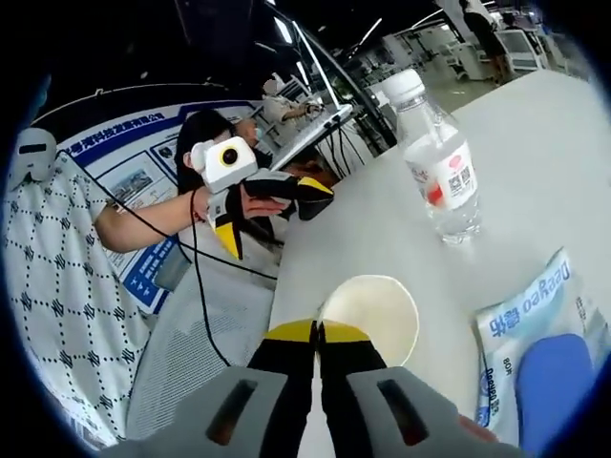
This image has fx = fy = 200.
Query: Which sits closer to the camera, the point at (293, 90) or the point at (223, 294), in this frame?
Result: The point at (223, 294).
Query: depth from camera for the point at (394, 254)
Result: Approx. 24.1 cm.
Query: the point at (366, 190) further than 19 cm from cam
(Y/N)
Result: Y.
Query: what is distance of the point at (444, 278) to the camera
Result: Approx. 17.2 cm.
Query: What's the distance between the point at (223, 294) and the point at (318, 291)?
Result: Approx. 16.6 cm.
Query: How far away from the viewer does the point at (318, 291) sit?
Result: Approx. 28.7 cm.
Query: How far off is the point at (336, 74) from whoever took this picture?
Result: Approx. 43.8 cm.
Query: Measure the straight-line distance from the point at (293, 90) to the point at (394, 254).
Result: Approx. 483.0 cm.
